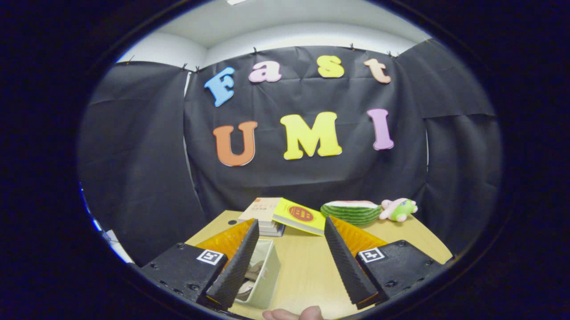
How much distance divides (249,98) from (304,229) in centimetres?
97.0

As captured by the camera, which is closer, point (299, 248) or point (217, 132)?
point (299, 248)

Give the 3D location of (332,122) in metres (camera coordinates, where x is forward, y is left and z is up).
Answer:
(0.851, -0.266, 0.307)

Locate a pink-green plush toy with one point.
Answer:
[397,209]

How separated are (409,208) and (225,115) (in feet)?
4.26

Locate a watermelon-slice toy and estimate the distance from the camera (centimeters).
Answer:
(351, 211), 58.0 centimeters

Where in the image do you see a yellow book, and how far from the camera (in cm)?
[300,216], 62.6 cm

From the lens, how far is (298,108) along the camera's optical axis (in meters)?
0.86

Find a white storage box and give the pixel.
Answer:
(266,278)

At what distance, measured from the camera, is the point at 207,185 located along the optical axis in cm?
100.9

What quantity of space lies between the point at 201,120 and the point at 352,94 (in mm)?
1117

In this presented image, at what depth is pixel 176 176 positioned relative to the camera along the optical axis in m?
0.85

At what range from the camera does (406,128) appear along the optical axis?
758mm

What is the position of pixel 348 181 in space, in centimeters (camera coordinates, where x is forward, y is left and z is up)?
(88.1, -37.6, -11.7)

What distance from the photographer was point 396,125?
2.572 feet

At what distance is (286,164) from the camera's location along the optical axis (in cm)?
91.6

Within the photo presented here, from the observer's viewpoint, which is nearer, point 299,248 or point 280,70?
point 299,248

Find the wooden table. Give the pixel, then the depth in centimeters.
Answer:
[307, 271], 36.5 centimeters

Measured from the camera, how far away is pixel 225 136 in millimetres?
943

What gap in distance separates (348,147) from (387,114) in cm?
41.4

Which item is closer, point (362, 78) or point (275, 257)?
point (275, 257)

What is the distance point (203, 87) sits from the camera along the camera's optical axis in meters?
0.91
